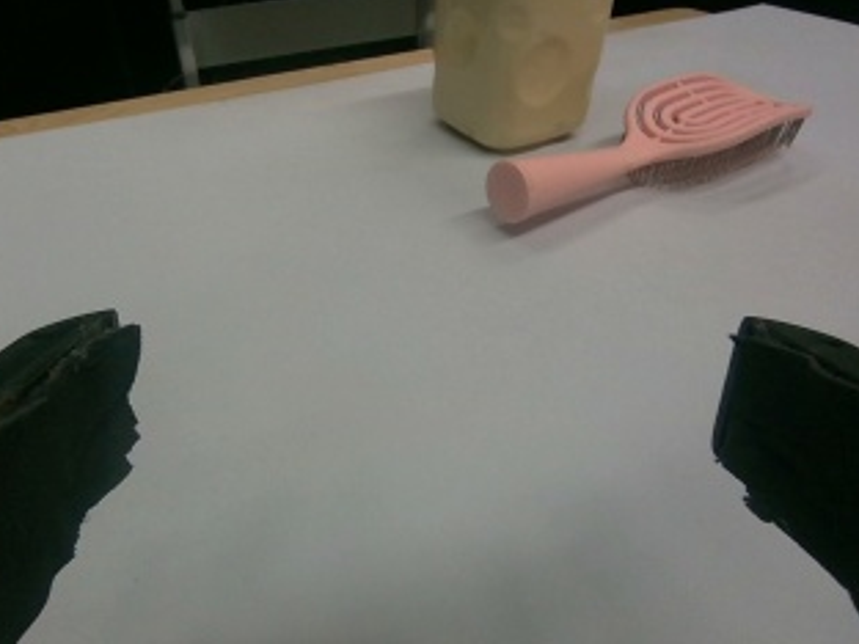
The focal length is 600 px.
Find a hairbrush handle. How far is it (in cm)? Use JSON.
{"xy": [538, 183], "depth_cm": 28.3}
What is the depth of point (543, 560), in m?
0.173
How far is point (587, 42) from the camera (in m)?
0.346
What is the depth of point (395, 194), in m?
0.339
